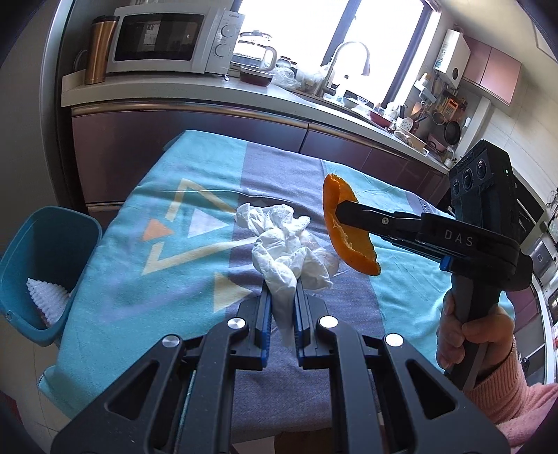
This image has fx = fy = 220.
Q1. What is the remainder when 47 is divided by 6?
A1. The remainder is 5.

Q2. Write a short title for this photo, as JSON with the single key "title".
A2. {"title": "Gripper at Work in a Bright Kitchen"}

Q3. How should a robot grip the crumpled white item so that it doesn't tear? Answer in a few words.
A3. Pinch it gently

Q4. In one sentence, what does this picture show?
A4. A black gripper, with a hand on its handle, is in a kitchen above a surface covered in blue and purple patterned cloth, with a counter, a microwave and bright windows behind.

Q5. Depth of the patterned cloth at <195, 265> from the viewer, in inches? Format: JSON
A5. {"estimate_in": 7.0}

